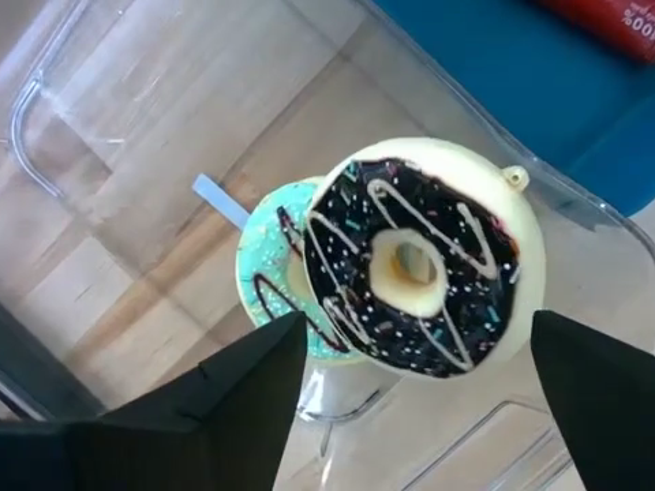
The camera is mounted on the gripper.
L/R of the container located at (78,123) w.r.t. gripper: left
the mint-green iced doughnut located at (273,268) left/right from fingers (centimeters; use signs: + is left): 5
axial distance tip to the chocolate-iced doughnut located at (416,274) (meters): 0.04
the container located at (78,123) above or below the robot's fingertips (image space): above
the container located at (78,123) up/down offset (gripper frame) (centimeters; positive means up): 4
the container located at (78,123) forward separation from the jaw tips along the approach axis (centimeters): 12
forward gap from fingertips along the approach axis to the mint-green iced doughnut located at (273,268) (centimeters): 7
